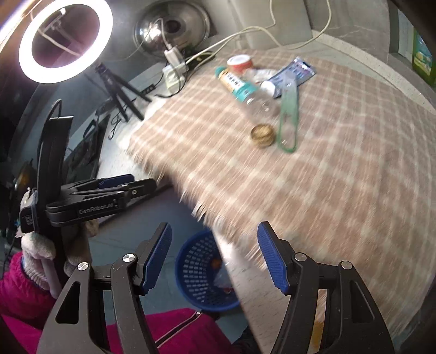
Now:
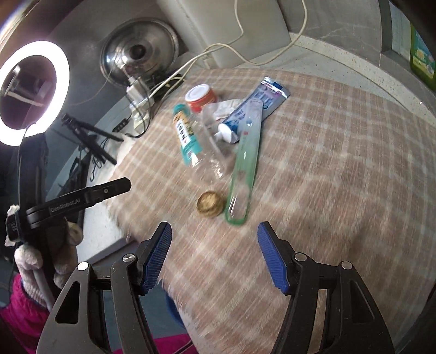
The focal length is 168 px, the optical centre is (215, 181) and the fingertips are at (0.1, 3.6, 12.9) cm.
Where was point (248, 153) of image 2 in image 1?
[290, 103]
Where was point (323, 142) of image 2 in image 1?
[346, 105]
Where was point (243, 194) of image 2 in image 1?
[290, 131]
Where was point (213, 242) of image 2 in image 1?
[267, 167]
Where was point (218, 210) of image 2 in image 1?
[271, 139]
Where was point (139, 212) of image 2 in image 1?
[177, 151]
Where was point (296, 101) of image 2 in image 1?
[321, 78]
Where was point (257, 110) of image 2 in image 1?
[293, 77]
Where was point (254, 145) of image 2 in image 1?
[294, 100]
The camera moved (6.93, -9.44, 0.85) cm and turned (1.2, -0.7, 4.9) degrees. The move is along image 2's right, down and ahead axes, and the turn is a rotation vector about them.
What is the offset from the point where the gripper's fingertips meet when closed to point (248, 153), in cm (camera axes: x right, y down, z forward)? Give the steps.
Match in image 1: (290, 103)
Lens distortion: too large to triangulate
Estimated depth ≈ 22.8 cm
Right of the camera = (x − centre x) × depth / focal length = (248 − 215) × 22.8 / 168 = 4.5 cm
Down from the camera = (y − centre y) × depth / focal length = (153 − 181) × 22.8 / 168 = -3.8 cm
Offset = (right, down, depth) − fingertips = (4.5, -3.8, 22.8) − (0.1, 3.6, 12.9) = (4.4, -7.4, 9.9) cm
Between the fingers? no
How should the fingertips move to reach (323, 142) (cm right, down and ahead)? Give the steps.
Match in image 1: (346, 105)
Lens distortion: too large to triangulate
Estimated depth ≈ 19.6 cm
Right of the camera ≈ 15.2 cm
Down from the camera ≈ -5.4 cm
Offset = (right, down, depth) − fingertips = (15.2, -5.4, 19.6) − (0.1, 3.6, 12.9) = (15.1, -9.0, 6.7) cm
Between the fingers? no
